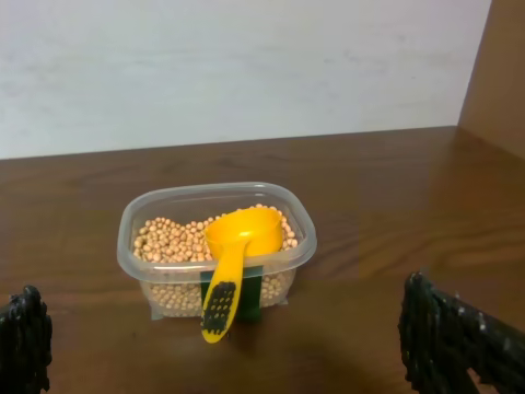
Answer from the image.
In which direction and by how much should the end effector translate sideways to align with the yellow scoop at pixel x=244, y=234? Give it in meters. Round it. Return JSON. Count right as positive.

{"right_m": 0.02}

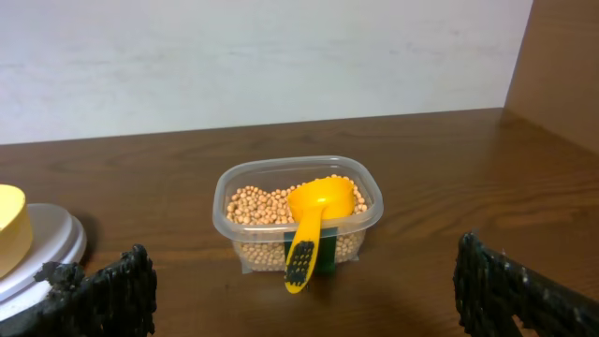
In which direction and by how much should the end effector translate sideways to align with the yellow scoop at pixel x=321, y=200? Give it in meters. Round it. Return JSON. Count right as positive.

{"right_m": 0.02}

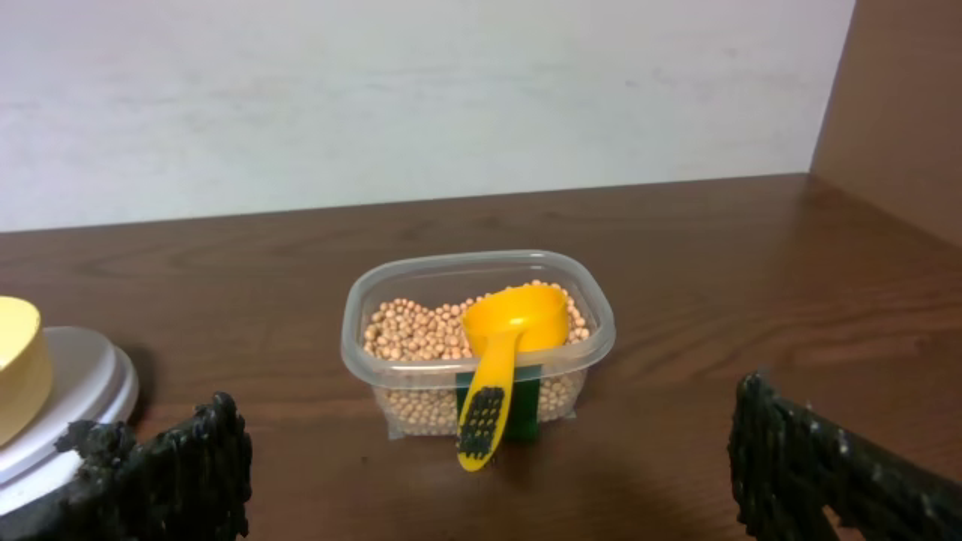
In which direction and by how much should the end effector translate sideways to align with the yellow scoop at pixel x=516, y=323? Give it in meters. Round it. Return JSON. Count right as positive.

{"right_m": 0.02}

